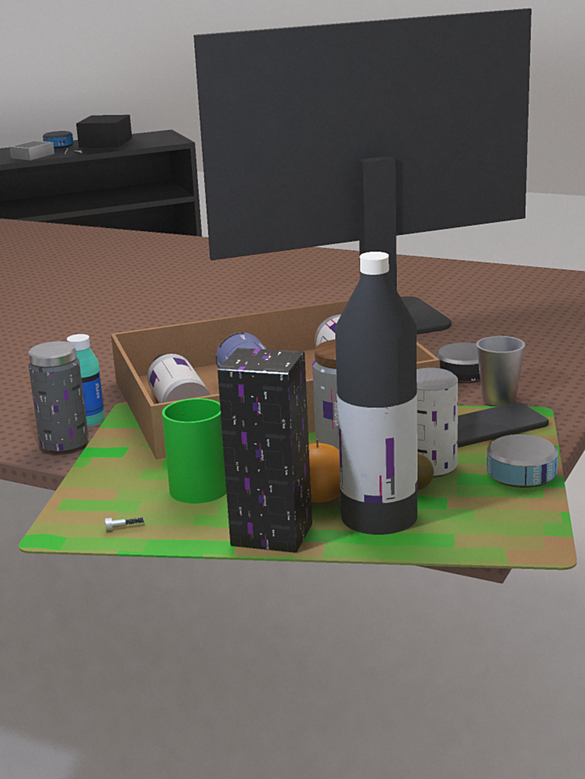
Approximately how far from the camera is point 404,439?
1.305 metres

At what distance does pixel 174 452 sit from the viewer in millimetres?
1413

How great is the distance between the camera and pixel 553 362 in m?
1.809

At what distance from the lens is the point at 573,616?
8.185 ft

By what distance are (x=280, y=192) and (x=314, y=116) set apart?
12.9cm

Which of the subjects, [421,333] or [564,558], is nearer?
[564,558]

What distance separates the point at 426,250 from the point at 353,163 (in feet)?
10.647

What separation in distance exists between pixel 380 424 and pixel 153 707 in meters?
1.193

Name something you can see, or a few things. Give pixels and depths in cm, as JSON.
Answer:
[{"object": "jar", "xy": [58, 396], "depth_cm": 154.3}, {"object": "cup", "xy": [500, 368], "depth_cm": 163.0}]

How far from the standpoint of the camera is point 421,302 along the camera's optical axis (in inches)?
81.57

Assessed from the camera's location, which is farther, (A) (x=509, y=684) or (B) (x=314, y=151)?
(A) (x=509, y=684)

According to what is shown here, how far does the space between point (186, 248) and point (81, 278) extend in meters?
0.264

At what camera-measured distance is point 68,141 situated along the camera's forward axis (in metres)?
3.433

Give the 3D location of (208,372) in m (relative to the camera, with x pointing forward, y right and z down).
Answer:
(1.819, -0.128, -0.026)

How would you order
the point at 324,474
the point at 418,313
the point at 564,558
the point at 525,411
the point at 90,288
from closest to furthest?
1. the point at 564,558
2. the point at 324,474
3. the point at 525,411
4. the point at 418,313
5. the point at 90,288

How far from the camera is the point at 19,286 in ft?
7.555

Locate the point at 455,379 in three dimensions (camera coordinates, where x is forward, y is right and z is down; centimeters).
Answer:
(143.6, 19.5, -1.1)

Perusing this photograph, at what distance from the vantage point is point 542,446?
4.765 feet
